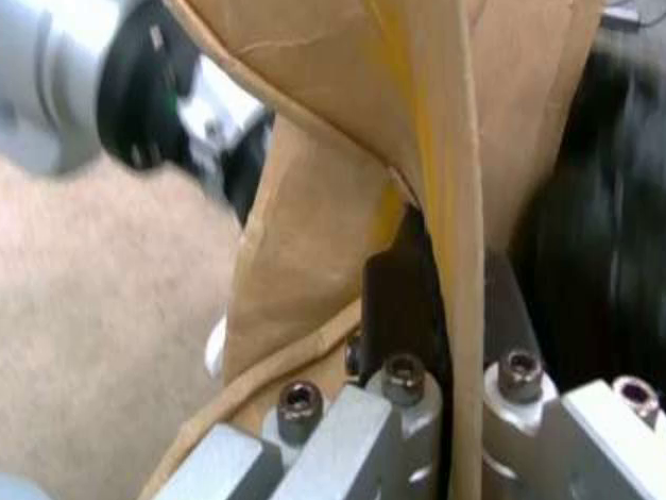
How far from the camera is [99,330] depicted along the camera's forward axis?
0.89 m

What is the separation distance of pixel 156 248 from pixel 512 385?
3.186 ft

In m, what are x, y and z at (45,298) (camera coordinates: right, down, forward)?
(-0.489, 0.062, 0.940)

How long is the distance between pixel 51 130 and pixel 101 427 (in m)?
0.59

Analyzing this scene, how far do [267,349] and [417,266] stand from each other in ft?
0.17

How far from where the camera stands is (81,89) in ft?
0.86

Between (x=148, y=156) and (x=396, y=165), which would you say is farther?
(x=148, y=156)

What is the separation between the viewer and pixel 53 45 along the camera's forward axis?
26.1 cm

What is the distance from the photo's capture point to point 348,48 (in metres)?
0.12

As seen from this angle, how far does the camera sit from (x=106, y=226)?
1.04 m

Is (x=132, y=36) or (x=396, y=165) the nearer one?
(x=396, y=165)

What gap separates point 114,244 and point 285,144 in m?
0.95

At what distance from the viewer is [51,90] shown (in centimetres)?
26.9

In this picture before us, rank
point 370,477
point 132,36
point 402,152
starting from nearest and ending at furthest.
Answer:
point 370,477
point 402,152
point 132,36

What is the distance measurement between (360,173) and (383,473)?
0.226ft

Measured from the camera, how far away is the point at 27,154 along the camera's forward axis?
301mm

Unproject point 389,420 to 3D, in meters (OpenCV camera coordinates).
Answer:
(0.009, 0.020, 0.082)

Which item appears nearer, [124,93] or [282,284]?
[282,284]

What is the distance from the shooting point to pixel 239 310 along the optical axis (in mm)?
147

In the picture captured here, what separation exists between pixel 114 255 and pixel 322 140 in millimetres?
939

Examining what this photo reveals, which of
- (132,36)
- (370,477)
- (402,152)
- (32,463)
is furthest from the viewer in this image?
(32,463)

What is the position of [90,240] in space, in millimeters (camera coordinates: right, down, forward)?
(-449, -13, 1018)

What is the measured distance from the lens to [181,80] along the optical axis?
262 mm
